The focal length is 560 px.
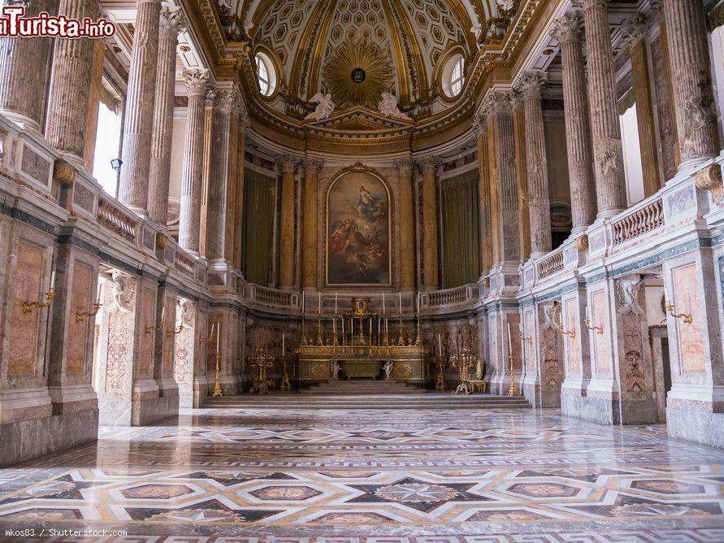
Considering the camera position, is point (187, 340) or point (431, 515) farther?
point (187, 340)

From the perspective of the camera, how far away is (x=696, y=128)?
952 centimetres

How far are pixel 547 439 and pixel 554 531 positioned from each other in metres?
5.12

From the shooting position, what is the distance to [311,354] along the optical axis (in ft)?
67.3

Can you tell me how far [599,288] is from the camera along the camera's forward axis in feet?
40.1

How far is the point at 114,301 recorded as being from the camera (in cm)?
1130

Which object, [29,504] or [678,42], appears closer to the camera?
[29,504]

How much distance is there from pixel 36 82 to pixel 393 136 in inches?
707

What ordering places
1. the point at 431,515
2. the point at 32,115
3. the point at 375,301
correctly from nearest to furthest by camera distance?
the point at 431,515 < the point at 32,115 < the point at 375,301

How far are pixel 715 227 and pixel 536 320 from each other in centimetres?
768

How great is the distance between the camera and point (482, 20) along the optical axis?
65.9ft

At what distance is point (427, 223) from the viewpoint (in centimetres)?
2413

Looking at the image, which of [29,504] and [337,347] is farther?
[337,347]

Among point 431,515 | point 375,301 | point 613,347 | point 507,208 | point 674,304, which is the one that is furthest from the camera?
point 375,301

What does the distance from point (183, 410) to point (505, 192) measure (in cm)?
1187

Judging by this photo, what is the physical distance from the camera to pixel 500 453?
760cm

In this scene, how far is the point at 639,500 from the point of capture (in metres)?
4.98

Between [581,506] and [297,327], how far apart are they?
18572 millimetres

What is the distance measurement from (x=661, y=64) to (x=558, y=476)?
41.3ft

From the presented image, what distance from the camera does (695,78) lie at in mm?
9839

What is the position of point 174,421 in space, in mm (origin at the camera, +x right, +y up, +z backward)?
(-3945, -3149, -11717)

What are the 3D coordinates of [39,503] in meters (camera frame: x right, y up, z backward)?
(-2.81, -2.02, -4.85)

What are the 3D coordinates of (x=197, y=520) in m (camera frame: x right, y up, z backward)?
(-1.28, -1.94, -4.36)
